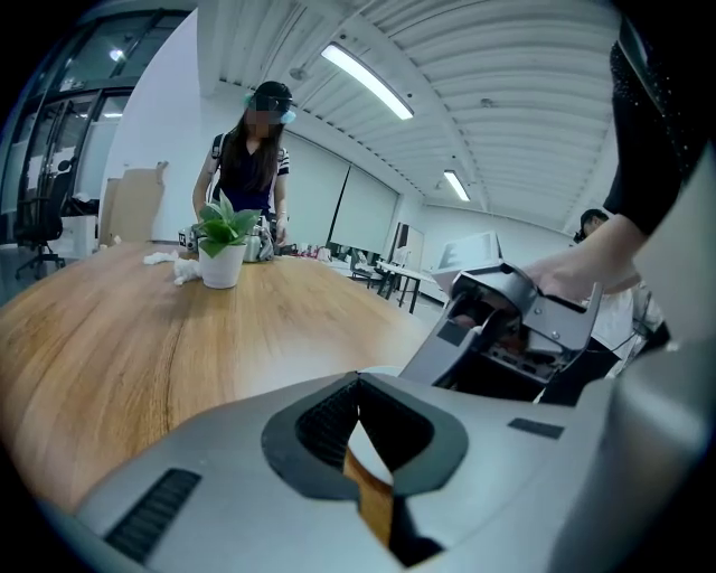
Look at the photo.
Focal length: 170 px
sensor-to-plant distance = 27 cm.
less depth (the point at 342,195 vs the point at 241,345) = The point at 241,345.
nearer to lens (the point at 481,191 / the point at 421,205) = The point at 481,191.
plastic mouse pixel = Can't see any plastic mouse.
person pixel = 244,180
